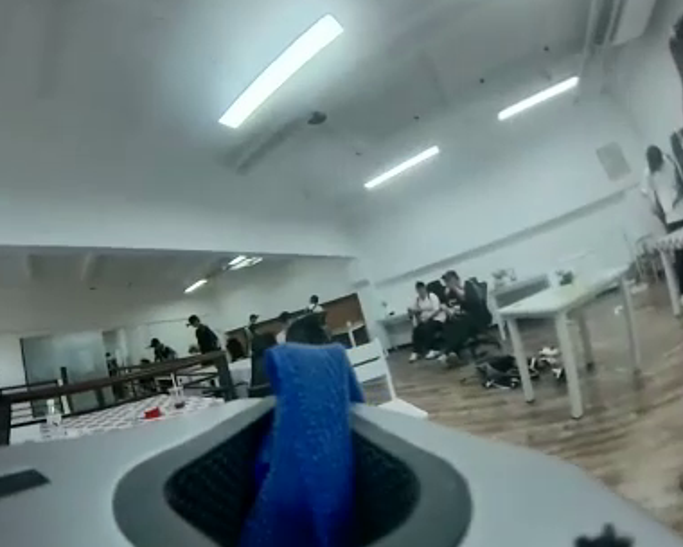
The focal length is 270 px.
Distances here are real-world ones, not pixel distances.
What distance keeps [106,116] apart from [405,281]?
5.393 metres

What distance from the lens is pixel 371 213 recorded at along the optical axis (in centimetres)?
554.3

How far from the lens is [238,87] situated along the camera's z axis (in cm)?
244.4

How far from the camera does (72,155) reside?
1.738 metres

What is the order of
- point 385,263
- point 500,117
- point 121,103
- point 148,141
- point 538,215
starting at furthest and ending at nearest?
point 385,263 > point 538,215 > point 500,117 > point 148,141 > point 121,103

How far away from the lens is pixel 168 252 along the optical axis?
8.226 feet

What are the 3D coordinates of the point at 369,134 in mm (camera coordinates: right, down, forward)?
(456, -2083, 3798)

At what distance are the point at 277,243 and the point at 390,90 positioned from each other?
8.604 feet

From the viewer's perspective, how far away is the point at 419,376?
349.5cm

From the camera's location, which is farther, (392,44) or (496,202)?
(496,202)

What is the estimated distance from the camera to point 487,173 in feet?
14.387

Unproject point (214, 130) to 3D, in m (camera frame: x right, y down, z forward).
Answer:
(-1.550, -1.806, 2.896)

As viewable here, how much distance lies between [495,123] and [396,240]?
2.803 m

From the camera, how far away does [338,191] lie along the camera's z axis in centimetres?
518.2

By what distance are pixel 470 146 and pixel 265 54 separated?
382.2 cm

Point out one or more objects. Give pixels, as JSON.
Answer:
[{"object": "cloth", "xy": [295, 513]}]

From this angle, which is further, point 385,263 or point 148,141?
point 385,263

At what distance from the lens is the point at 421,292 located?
4.831 m
